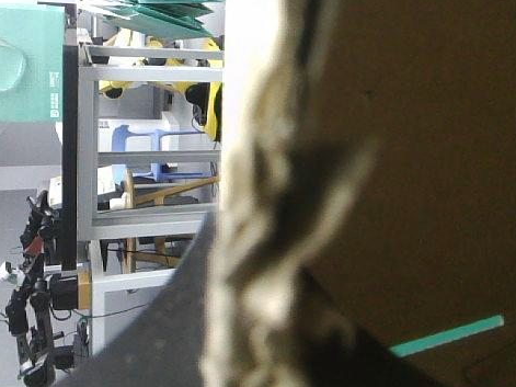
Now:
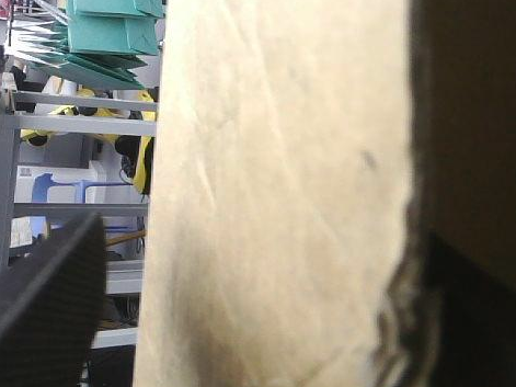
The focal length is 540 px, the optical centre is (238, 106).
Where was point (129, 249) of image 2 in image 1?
[205, 193]
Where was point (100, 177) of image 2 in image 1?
[172, 126]
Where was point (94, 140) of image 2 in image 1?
[165, 92]
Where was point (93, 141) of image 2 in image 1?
[164, 93]
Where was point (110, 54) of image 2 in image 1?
[177, 2]
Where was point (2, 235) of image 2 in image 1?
[90, 181]
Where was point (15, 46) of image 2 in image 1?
[87, 1]
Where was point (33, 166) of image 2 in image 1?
[110, 118]
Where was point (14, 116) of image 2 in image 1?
[92, 68]
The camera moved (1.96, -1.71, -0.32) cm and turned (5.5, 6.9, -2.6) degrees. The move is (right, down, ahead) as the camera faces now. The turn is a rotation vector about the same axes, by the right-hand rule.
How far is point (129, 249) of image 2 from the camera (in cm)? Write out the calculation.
In image 1: (205, 193)
Lens distortion: small
Without the rotation = (205, 193) rotated by (-5.5, -6.9, 2.6) degrees = (132, 246)
Shift in x = 132 - 129 = 3 px, too small to triangulate
Depth by eye ≈ 438.4 cm
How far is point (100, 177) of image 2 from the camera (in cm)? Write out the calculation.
In image 1: (172, 126)
Lens distortion: small
Without the rotation = (172, 126) rotated by (-5.5, -6.9, 2.6) degrees = (102, 175)
Shift in x = 102 - 100 = 2 px, too small to triangulate
Depth by eye ≈ 512.8 cm
